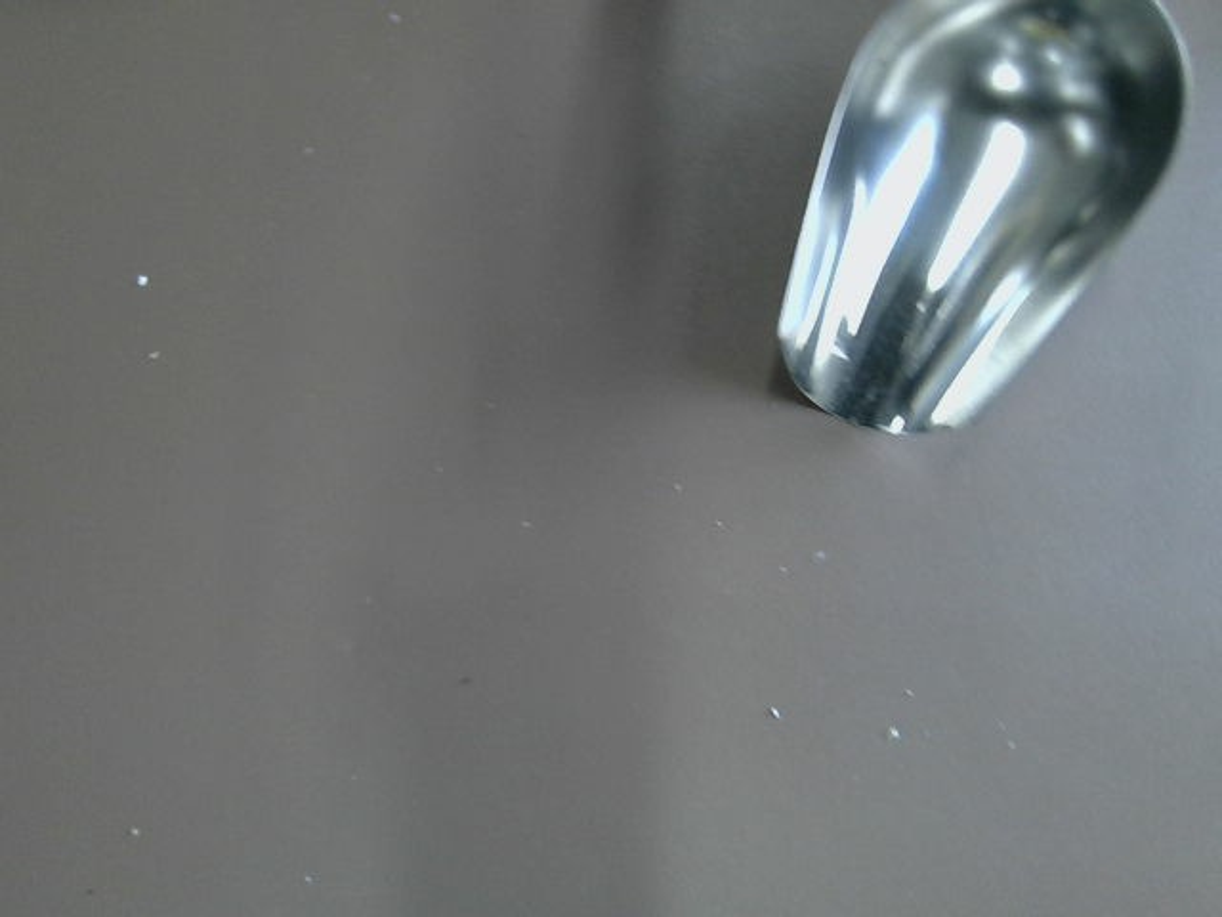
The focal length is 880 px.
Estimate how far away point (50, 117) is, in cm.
32.7
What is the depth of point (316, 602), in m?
0.31
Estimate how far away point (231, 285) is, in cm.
31.8
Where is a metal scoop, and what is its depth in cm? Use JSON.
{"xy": [1003, 132], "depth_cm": 27.1}
